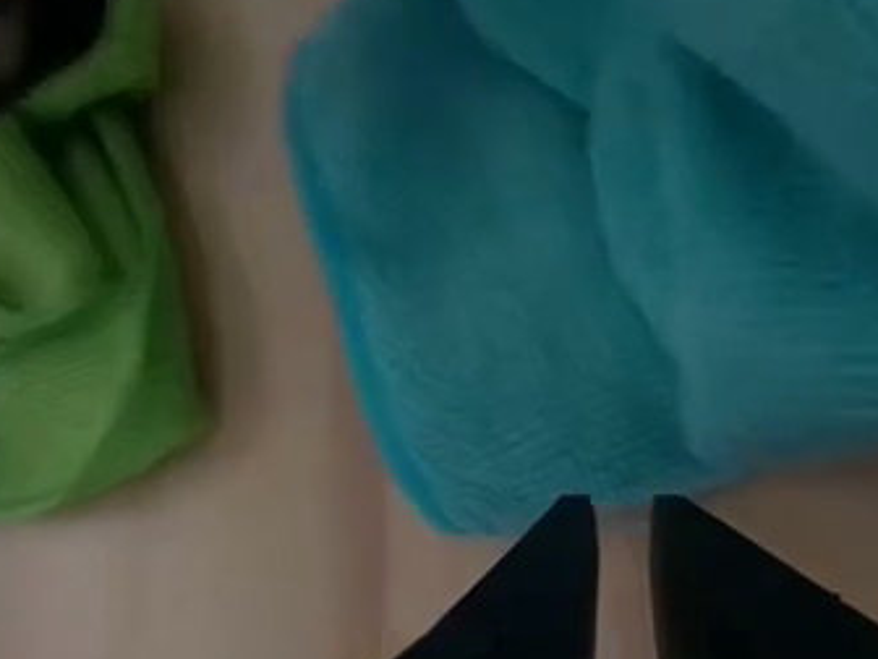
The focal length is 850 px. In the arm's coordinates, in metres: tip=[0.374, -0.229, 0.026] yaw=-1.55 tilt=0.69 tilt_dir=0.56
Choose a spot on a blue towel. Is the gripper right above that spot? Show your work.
Blue towel: at (785, 192)
Spot straight below the gripper: (684, 553)
Gap right in the image: about 0.023 m
Gap up in the image: about 0.040 m
Image right, in the arm's axes = (cos(yaw), sin(yaw)) = (cos(-1.55), sin(-1.55)) = (0.021, -1.000)
Image up, in the arm's axes = (-sin(yaw), cos(yaw)) = (1.000, 0.021)
Move = gap right * image right + gap up * image up = 0.023 * (0.021, -1.000) + 0.040 * (1.000, 0.021) = (0.040, -0.022) m
Target = tip + move = (0.374, -0.229) + (0.040, -0.022) = (0.414, -0.251) m
Distance to move = sqrt(0.040^2 + (-0.022)^2) = 0.046 m
Lined up (within 0.02 m)? 0.046 >= 0.02, so no
